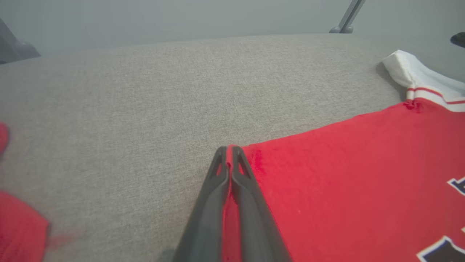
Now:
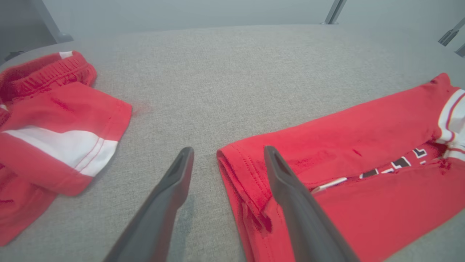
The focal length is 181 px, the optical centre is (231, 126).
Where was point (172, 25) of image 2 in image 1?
[156, 31]
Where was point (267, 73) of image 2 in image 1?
[297, 129]
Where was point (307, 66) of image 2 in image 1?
[355, 110]
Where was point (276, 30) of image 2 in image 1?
[296, 45]
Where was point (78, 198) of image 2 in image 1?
out of view
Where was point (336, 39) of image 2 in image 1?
[377, 59]
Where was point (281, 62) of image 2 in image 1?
[314, 103]
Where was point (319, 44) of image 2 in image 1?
[359, 68]
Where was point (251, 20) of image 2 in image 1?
[254, 25]
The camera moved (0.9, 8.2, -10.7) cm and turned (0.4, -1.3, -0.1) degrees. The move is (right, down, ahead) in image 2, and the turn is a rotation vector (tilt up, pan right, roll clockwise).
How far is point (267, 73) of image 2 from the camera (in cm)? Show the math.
Match in image 1: (297, 129)
Lens distortion: small
Without the rotation = (297, 129) rotated by (-0.4, 1.3, 0.1) degrees = (302, 130)
Parallax in y = 130 - 73 = 57 px
Pixels from centre = 130 - 126 = 4 px
Depth = (focal length * move down - pixels from centre * move ahead) / parallax = (181 * 8.2 - 4 * (-10.7)) / 57 = (1484.2 - (-42.8)) / 57 = 1527 / 57 = 26.8 cm
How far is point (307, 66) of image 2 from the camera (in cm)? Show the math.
Match in image 1: (355, 110)
Lens distortion: small
Without the rotation = (355, 110) rotated by (-0.4, 1.3, 0.1) degrees = (361, 111)
Parallax in x = 361 - 307 = 54 px
Pixels from centre = 361 - 231 = 130 px
Depth = (focal length * move right - pixels from centre * move ahead) / parallax = (181 * 0.9 - 130 * (-10.7)) / 54 = (162.9 - (-1391)) / 54 = 1553.9 / 54 = 28.8 cm
